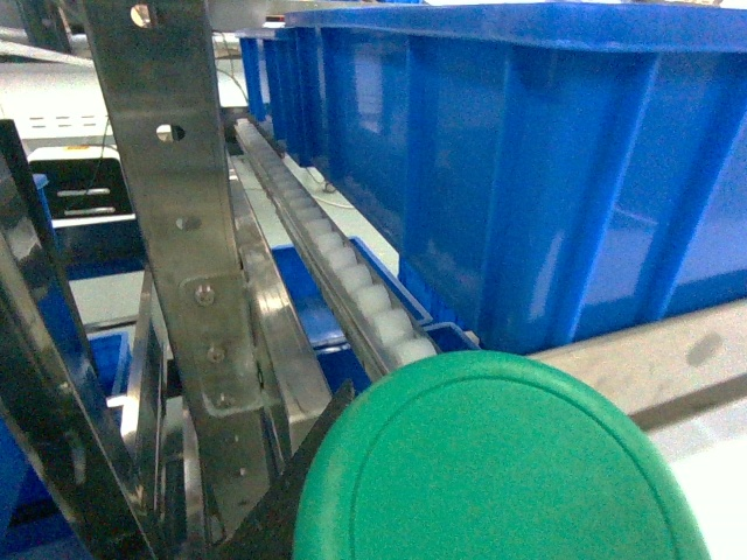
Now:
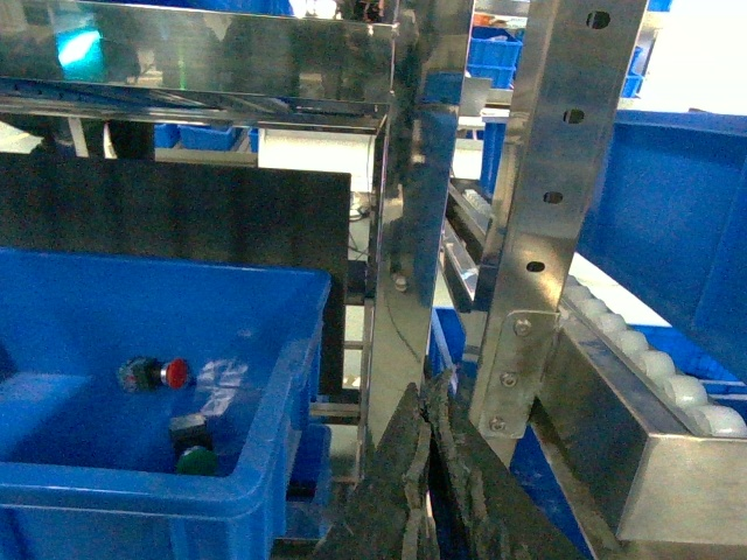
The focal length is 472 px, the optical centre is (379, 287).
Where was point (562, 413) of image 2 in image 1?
[267, 383]
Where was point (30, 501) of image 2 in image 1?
out of view
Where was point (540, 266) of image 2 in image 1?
[195, 222]
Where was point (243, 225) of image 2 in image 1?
out of view
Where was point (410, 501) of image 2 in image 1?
on the gripper
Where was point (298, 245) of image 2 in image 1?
out of view
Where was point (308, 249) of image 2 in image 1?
out of view
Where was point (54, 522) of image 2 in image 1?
out of view
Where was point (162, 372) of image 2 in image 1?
out of view
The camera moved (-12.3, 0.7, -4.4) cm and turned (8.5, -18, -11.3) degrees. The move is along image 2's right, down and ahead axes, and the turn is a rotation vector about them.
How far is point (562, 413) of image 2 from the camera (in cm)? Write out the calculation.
In image 1: (267, 383)
Lens distortion: small
Corrected for the turn = (267, 383) rotated by (-8.5, 18, 11.3) degrees = (392, 445)
Parallax in x = 392 − 562 = -170 px
Pixels from centre = 392 − 379 = 13 px
Depth = (focal length × move right − pixels from centre × move ahead) ÷ parallax = (472 × (-12.3) − 13 × (-4.4)) ÷ (-170) = (-5805.6 − (-57.2)) ÷ (-170) = -5748.4 ÷ (-170) = 33.8 cm
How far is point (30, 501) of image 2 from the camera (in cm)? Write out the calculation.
In image 1: out of view, so can't triangulate
Estimated depth ≈ 23.7 cm
